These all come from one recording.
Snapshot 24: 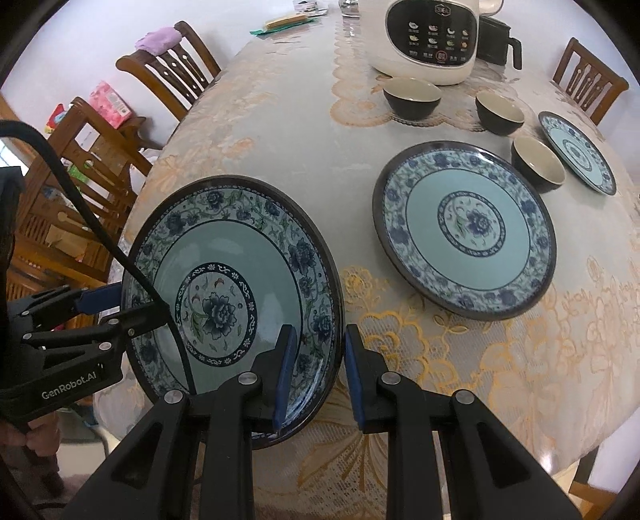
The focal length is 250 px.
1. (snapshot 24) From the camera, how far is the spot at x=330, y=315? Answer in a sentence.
The spot at x=330, y=315 lies at roughly 4.7 inches from the camera.
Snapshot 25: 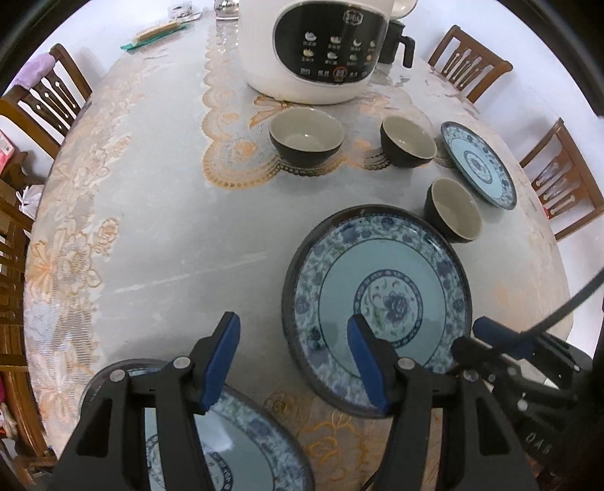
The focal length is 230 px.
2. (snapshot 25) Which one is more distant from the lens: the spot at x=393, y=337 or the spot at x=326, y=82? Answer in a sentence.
From the camera's viewpoint, the farther of the spot at x=393, y=337 and the spot at x=326, y=82 is the spot at x=326, y=82.
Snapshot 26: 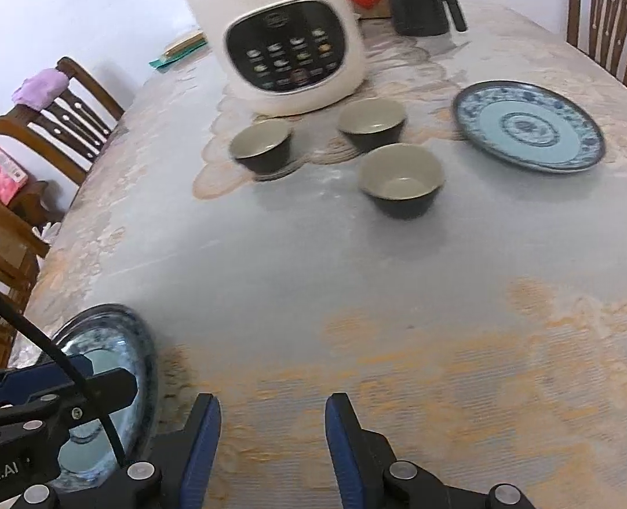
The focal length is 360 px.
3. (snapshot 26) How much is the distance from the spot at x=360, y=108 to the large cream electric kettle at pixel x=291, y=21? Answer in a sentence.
The segment joining the spot at x=360, y=108 and the large cream electric kettle at pixel x=291, y=21 has a length of 4.1 inches.
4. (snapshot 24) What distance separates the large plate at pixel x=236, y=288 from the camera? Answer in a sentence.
The large plate at pixel x=236, y=288 sits 5.6 inches from the camera.
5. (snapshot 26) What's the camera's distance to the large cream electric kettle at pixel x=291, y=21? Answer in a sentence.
From where the picture was taken, the large cream electric kettle at pixel x=291, y=21 is about 10.9 inches away.
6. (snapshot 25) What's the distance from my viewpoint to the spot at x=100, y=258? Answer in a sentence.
In camera coordinates, the spot at x=100, y=258 has a depth of 5.7 inches.
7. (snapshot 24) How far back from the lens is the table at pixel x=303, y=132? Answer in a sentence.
The table at pixel x=303, y=132 is at a depth of 8.8 inches.
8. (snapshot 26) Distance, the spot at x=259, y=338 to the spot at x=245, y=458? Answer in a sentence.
Measured point to point, the spot at x=259, y=338 and the spot at x=245, y=458 are 3.0 inches apart.
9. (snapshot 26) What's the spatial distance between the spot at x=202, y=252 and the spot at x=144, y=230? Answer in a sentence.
The straight-line distance between the spot at x=202, y=252 and the spot at x=144, y=230 is 3.8 inches.
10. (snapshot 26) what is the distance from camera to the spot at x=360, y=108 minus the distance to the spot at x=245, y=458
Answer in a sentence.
Along the optical axis, the spot at x=360, y=108 lies beyond the spot at x=245, y=458 by 5.1 inches.
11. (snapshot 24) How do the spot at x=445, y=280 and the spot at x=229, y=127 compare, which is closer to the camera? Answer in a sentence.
Between the spot at x=445, y=280 and the spot at x=229, y=127, the one more in the foreground is the spot at x=445, y=280.
